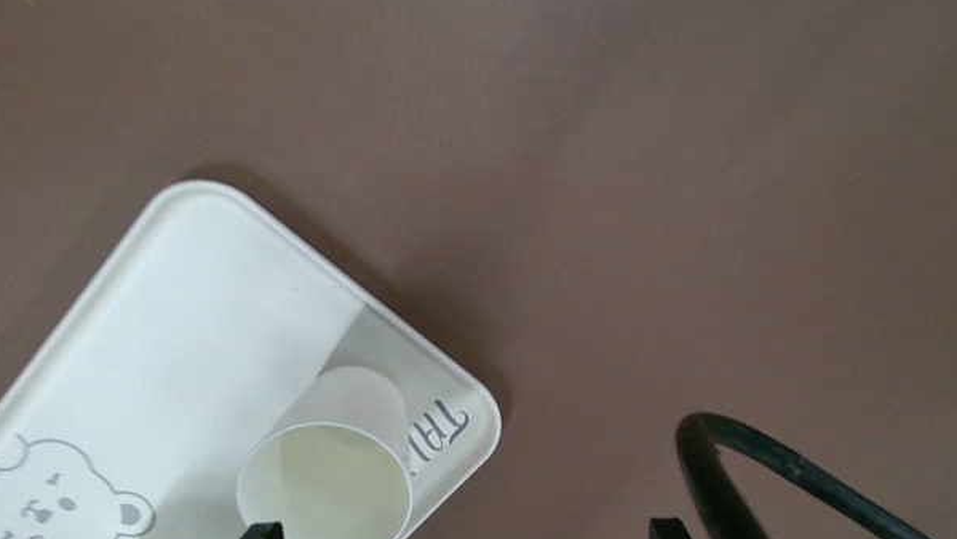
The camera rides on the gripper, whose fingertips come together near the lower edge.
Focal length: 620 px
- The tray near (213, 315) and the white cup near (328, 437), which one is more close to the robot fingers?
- the white cup
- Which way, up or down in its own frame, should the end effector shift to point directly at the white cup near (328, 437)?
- down
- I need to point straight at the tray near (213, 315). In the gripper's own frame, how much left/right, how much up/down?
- 14.3 cm to the left, then 3.4 cm up
